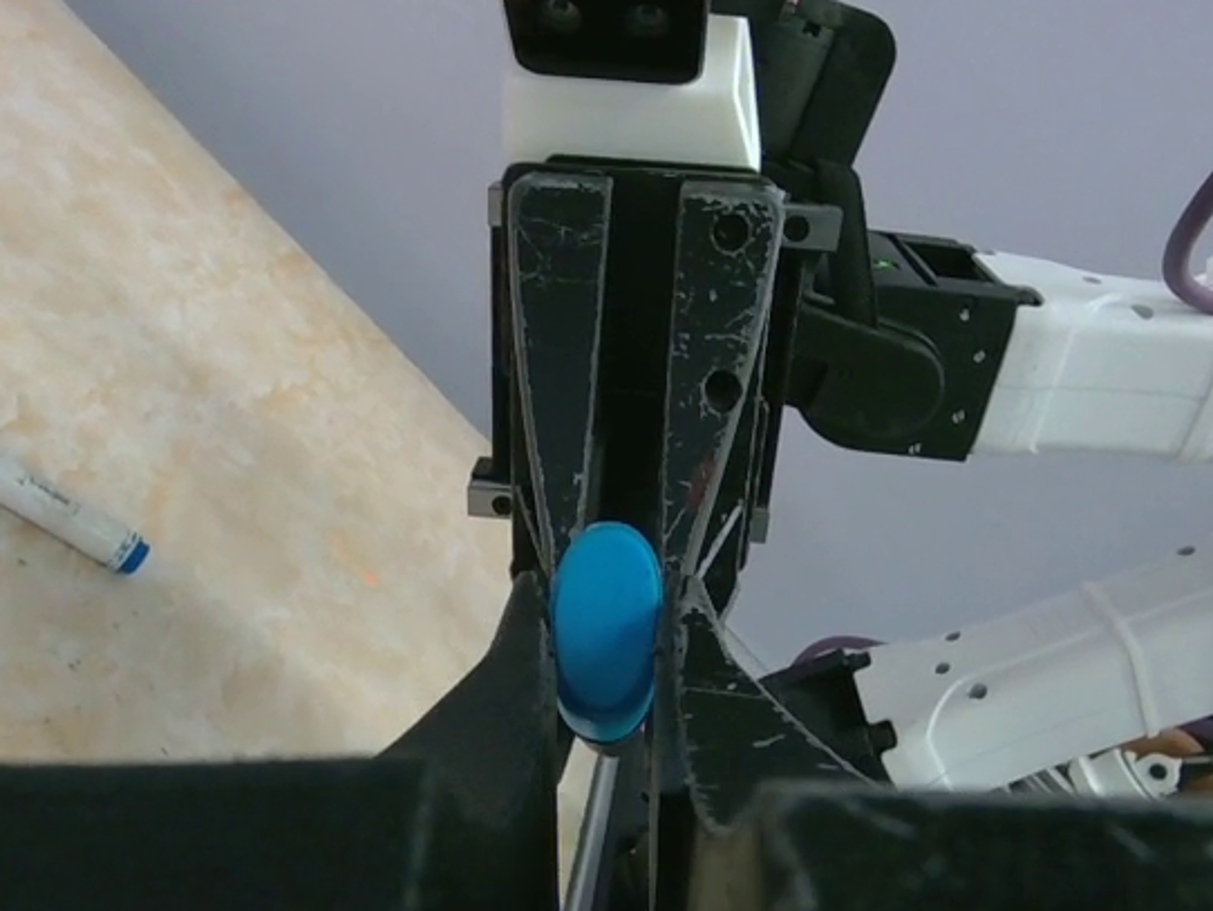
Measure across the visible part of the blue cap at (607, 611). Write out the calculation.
Physical size ≈ 2.9 cm
Opposite edges: (607, 522), (607, 744)
Size in the image = 744 - 522 = 222 px
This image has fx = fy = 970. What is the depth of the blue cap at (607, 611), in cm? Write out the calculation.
Distance from the camera = focal length × physical size / size in the image = 970 × 2.9 / 222 = 12.7 cm
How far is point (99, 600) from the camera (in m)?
0.344
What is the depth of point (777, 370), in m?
0.237
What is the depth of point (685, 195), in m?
0.198
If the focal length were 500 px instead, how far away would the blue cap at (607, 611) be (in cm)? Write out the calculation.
Distance from the camera = focal length × physical size / size in the image = 500 × 2.9 / 222 = 6.5 cm
